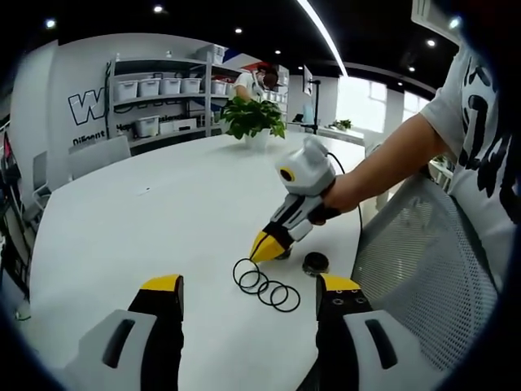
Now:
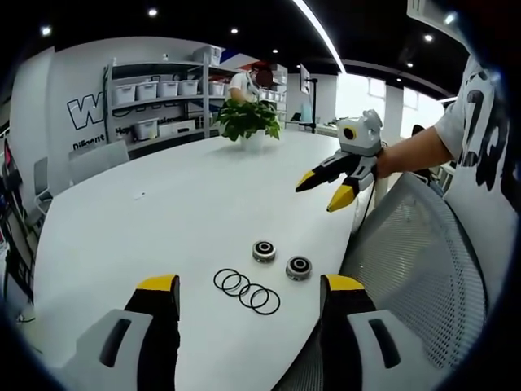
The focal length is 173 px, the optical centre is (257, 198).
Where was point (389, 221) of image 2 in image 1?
[399, 218]
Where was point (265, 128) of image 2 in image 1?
[270, 127]
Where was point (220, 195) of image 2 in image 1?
[228, 191]
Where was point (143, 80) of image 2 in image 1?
[146, 76]
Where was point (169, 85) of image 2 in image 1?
[172, 83]
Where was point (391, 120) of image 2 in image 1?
[391, 123]
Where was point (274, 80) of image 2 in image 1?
[278, 80]
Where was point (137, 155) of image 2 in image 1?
[138, 151]
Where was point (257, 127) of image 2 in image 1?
[262, 126]
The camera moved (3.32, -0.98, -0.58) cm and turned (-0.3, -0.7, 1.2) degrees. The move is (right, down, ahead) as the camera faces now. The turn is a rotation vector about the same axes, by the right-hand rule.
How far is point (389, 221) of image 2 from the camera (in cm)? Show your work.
Same point in image 1: (399, 218)
Lens distortion: too large to triangulate
Depth by eye ≈ 25.9 cm
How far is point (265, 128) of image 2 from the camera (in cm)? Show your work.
Same point in image 1: (270, 127)
Lens distortion: small
With the camera's turn undone = (270, 127) rotated by (0.3, 0.7, -1.2) degrees = (271, 126)
Disparity in x = 271 - 265 = 6 px, too small to triangulate
Depth by eye ≈ 89.9 cm
